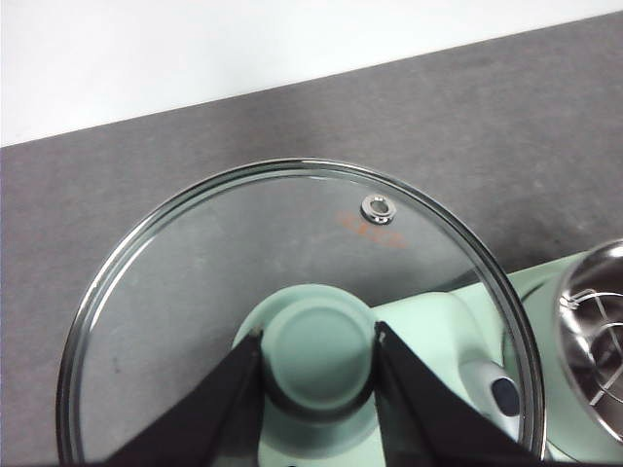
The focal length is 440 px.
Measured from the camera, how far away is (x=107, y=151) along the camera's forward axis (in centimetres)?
50.9

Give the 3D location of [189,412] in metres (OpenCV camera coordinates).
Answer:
(-0.023, 0.032, 0.080)

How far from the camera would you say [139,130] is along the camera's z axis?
522 millimetres

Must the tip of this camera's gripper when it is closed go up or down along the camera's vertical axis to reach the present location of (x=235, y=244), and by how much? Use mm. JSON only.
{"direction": "up", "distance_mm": 26}

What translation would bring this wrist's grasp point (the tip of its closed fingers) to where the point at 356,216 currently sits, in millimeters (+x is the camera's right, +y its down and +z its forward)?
(14, -36, 46)

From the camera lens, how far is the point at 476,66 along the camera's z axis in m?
0.572

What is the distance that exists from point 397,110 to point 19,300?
457 millimetres

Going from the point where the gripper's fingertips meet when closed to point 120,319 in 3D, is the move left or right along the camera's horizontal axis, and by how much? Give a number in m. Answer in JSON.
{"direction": "left", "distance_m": 0.069}

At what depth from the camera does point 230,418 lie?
86 mm

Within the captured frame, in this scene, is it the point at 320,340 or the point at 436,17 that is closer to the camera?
the point at 320,340

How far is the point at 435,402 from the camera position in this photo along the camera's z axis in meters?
0.081

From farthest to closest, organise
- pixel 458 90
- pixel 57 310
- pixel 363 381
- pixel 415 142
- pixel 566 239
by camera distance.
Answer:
pixel 458 90 > pixel 415 142 > pixel 566 239 > pixel 57 310 > pixel 363 381

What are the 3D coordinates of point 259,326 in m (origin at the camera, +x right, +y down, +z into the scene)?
(-0.016, 0.025, 0.119)

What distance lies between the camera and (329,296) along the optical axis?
0.115m

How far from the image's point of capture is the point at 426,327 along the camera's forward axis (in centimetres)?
34.3

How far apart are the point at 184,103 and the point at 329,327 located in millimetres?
488

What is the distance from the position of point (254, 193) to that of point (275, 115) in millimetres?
393

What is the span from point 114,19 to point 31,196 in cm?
21.4

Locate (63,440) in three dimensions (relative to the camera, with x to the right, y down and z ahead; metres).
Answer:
(-0.078, 0.063, 0.135)

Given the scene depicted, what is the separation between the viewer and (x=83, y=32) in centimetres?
40.7

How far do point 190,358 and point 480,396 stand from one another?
0.228 m

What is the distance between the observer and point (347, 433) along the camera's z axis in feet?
0.381

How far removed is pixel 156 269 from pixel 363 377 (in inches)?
3.58

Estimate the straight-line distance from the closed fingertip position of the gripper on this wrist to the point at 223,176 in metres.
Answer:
0.074

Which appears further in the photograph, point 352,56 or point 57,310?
point 352,56

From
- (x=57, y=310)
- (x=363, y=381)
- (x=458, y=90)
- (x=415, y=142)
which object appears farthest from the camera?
(x=458, y=90)

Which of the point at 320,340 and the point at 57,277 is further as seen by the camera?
the point at 57,277
